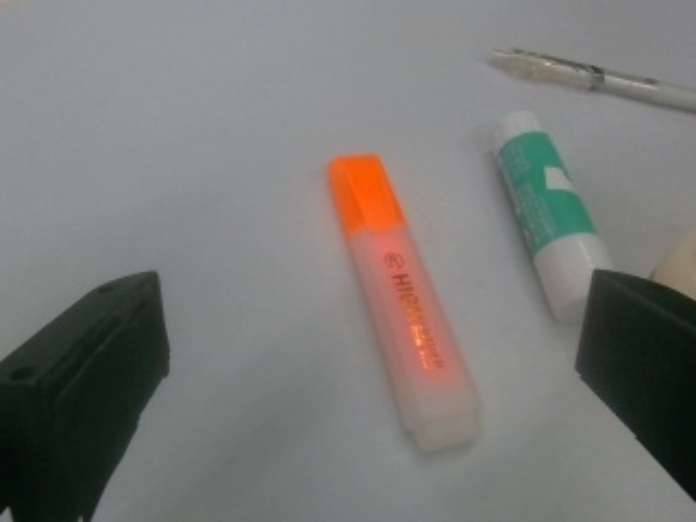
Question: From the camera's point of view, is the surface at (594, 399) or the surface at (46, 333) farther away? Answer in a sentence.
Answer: It would be the surface at (594, 399).

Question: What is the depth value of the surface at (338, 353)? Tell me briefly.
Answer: Maybe 166 millimetres.

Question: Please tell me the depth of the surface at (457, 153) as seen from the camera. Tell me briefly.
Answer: Depth: 233 millimetres.

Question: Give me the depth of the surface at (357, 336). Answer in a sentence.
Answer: Its depth is about 171 millimetres.

